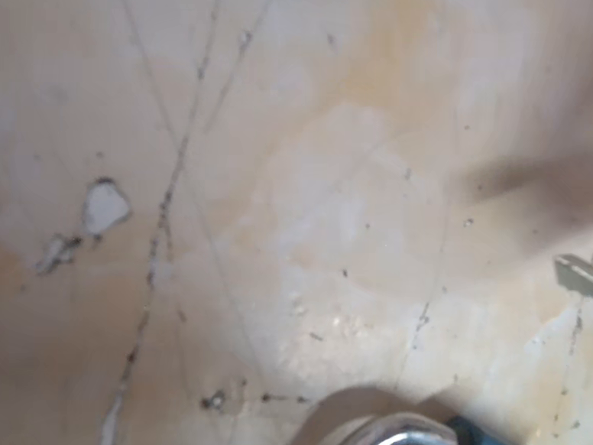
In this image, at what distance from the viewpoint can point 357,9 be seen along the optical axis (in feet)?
0.313

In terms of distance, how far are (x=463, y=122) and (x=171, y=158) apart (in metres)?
0.060

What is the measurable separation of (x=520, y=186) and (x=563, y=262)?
0.027 metres

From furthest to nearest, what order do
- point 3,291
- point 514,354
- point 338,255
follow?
point 514,354, point 338,255, point 3,291

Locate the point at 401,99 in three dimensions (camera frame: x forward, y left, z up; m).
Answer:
(0.101, -0.021, 0.022)

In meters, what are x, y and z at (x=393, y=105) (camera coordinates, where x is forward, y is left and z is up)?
(0.101, -0.019, 0.021)

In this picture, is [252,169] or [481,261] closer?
[252,169]

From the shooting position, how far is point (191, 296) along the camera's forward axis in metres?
0.089

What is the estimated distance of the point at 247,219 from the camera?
3.61 inches

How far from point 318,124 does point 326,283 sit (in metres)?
0.027

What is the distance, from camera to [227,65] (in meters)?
0.087

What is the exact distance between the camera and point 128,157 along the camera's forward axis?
83 mm

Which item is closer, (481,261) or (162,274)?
(162,274)

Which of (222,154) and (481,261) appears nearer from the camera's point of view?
(222,154)

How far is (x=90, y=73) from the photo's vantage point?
8.0 centimetres

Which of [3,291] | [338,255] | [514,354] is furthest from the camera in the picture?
[514,354]

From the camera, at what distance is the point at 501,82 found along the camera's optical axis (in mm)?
111

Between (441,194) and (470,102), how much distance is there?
0.019 metres

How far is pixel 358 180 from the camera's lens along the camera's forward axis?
10.0cm

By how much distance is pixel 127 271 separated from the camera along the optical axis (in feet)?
0.279

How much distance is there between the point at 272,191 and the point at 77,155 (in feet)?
0.096

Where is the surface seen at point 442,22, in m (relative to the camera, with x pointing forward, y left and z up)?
(0.103, -0.029, 0.036)

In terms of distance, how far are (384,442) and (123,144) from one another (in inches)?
2.76
